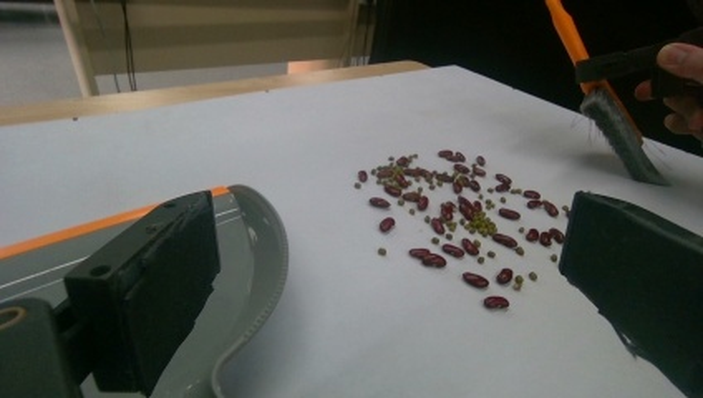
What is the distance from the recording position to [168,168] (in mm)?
286

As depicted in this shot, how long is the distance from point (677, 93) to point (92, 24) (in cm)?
151.9

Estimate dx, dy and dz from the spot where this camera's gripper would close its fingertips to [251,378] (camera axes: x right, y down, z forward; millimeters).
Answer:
(-55, 79, 50)

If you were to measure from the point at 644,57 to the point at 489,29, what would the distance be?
2.432 feet

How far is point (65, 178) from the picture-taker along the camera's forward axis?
258 mm

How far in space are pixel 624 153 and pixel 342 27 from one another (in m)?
1.50

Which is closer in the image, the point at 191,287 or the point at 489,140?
the point at 191,287

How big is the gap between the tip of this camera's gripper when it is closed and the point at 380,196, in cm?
18.3

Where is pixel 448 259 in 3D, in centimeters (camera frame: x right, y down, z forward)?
(6.6, 4.1, 24.4)

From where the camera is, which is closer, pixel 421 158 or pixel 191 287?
pixel 191 287

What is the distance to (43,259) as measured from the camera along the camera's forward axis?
0.626 feet

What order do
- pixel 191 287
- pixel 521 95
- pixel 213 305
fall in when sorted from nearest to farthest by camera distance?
pixel 191 287
pixel 213 305
pixel 521 95

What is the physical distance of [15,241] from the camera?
20.5cm

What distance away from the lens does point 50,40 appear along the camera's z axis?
2446mm

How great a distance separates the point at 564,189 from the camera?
1.128ft

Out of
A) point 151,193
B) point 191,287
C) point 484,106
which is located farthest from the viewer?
point 484,106

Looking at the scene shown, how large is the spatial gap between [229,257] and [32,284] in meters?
0.10

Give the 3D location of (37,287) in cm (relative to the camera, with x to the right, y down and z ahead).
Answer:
(-15.9, 4.5, 18.0)

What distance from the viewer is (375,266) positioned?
229 millimetres

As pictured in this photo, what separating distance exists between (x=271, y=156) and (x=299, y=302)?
0.16 meters

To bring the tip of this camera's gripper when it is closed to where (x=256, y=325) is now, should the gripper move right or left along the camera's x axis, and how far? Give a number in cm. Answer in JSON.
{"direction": "left", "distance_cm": 4.9}

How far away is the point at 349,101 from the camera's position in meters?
0.46

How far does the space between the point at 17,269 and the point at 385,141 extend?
29.9cm

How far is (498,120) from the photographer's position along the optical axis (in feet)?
1.55

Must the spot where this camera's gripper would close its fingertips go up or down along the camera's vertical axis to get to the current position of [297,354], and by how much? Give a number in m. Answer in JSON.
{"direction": "down", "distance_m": 0.073}

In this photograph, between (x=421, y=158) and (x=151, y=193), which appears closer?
(x=151, y=193)

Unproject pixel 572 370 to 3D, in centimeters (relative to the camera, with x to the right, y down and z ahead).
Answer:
(11.5, 8.9, 18.6)
